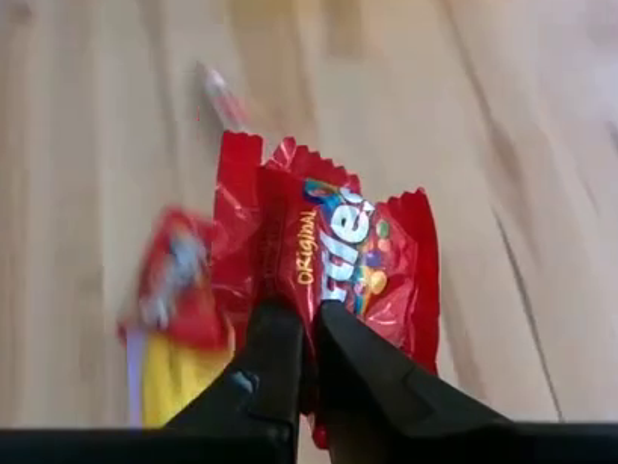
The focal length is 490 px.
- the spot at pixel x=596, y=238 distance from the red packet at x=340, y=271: 8.9 inches
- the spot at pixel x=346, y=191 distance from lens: 4.6 inches
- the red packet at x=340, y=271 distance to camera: 4.3 inches
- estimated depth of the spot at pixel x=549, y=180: 11.5 inches
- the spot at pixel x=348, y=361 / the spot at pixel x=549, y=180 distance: 9.9 inches
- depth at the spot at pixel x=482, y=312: 10.3 inches
